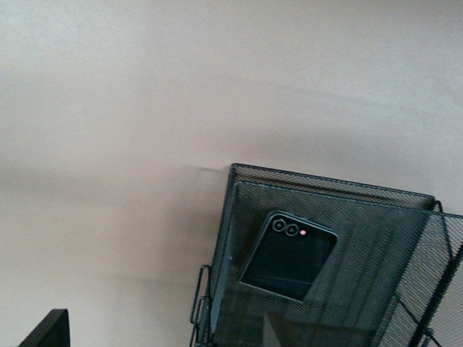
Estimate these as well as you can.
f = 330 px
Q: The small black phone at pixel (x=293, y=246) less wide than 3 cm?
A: No
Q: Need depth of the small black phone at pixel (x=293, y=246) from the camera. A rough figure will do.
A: Approx. 32 cm
